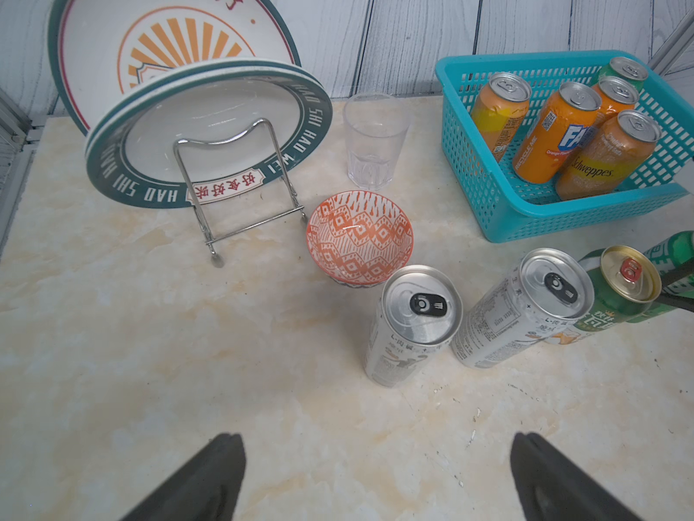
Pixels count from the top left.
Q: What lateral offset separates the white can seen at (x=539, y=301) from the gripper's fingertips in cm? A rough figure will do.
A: right by 12 cm
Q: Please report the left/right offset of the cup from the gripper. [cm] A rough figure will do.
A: right by 1 cm
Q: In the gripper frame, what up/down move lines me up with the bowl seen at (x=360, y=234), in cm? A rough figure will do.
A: down by 3 cm
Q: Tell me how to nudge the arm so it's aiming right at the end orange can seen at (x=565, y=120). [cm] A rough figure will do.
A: right by 24 cm, then up by 9 cm
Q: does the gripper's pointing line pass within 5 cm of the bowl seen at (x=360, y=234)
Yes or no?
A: yes
